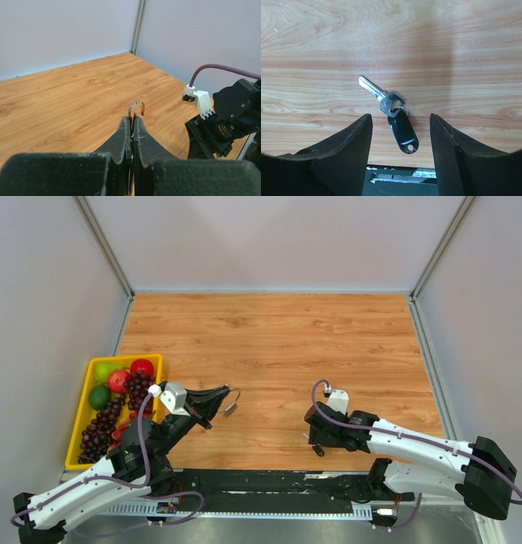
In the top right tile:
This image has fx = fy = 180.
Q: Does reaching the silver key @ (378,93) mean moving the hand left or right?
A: I'm going with left.
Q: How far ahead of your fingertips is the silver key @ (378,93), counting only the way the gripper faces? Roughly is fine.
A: Looks like 3cm.
